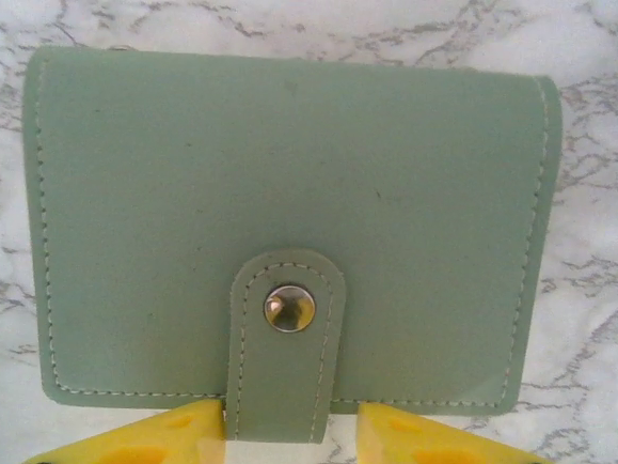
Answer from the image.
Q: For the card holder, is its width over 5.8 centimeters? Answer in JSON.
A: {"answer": true}
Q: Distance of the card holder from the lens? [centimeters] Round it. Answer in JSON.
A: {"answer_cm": 8}
